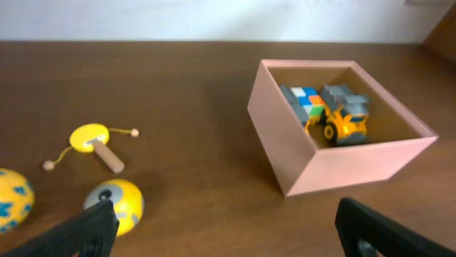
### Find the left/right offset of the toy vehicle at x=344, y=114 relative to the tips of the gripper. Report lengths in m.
It comes to 0.189 metres to the right.

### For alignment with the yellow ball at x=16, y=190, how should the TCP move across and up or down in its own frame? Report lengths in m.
You'd move 0.207 metres to the left and 0.080 metres down.

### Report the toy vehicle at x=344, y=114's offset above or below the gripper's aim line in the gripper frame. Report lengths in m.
The TCP, moving up or down in the gripper's own frame to center on the toy vehicle at x=344, y=114, needs to go 0.073 metres down.

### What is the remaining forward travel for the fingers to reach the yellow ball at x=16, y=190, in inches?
Approximately 4.1 inches.

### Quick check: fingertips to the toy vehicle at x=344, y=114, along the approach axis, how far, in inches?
Around 11.0 inches forward.

